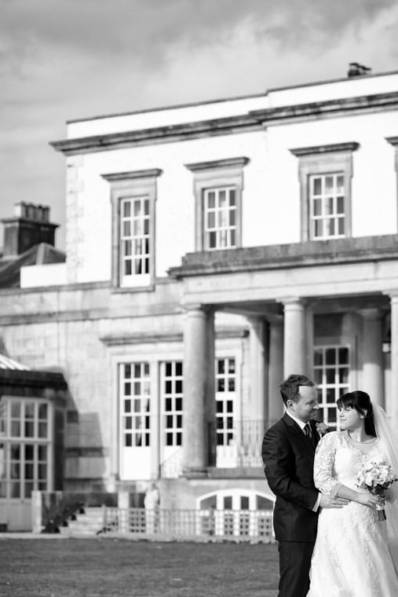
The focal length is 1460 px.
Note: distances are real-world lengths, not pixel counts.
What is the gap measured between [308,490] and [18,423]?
28037mm

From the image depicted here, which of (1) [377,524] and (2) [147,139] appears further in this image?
(2) [147,139]

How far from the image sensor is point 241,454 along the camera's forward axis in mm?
34662

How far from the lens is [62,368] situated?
130ft

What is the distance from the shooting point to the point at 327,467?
1048 centimetres

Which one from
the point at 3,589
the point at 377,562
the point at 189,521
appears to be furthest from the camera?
the point at 189,521

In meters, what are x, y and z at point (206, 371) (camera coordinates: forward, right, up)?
(33.45, 0.18, -1.68)

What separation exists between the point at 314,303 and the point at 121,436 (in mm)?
7544

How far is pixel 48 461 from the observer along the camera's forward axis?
38.6m

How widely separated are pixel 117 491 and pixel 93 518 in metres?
3.22

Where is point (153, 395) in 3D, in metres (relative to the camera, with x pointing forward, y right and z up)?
(38.13, -1.19, -2.53)

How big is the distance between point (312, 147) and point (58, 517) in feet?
35.6

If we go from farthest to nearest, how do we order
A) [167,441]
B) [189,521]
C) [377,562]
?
[167,441]
[189,521]
[377,562]

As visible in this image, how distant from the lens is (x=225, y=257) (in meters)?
33.7

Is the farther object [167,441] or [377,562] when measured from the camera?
[167,441]

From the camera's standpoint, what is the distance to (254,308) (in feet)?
116

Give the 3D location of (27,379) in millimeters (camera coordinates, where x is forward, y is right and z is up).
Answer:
(37479, -4399, -2079)

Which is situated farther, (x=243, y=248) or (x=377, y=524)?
(x=243, y=248)

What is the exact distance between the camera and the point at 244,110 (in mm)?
37816

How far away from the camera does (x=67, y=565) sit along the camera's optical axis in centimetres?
2243

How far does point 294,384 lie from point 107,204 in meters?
29.5

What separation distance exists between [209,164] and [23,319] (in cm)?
693

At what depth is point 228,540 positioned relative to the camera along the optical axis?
2980 cm
